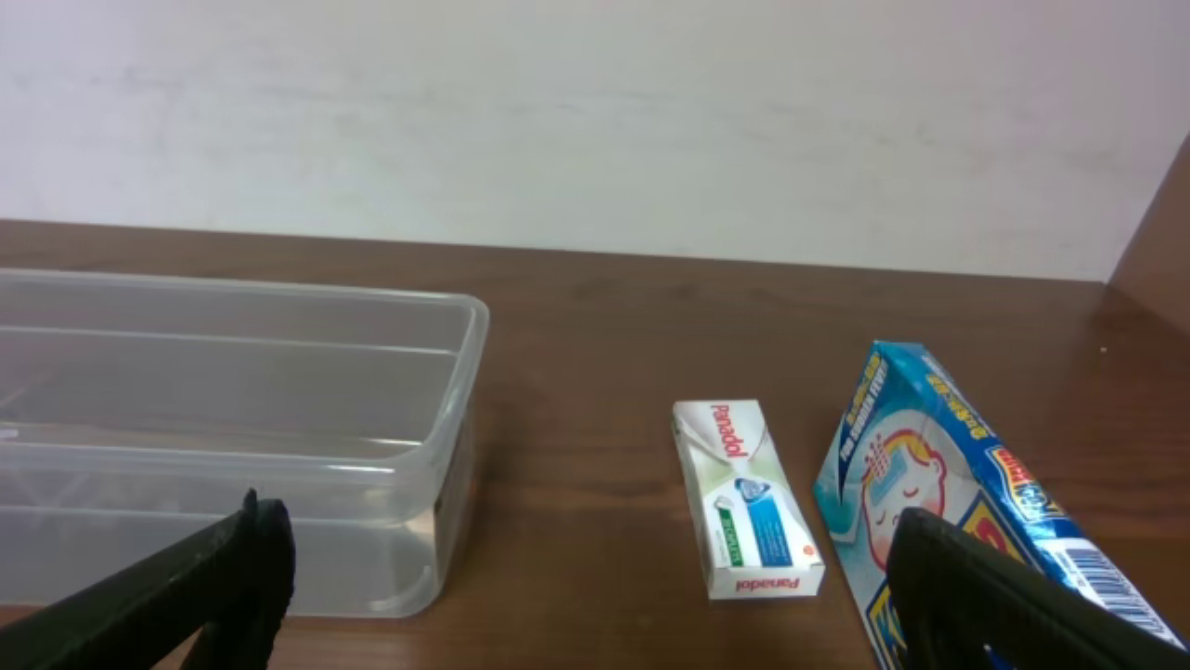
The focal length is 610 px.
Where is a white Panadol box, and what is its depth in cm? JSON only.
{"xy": [763, 559], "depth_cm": 27.1}
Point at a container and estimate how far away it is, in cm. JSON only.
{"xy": [196, 389], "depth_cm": 33.9}
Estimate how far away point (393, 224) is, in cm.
60.5
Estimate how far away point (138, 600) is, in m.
0.064
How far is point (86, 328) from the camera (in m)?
0.319
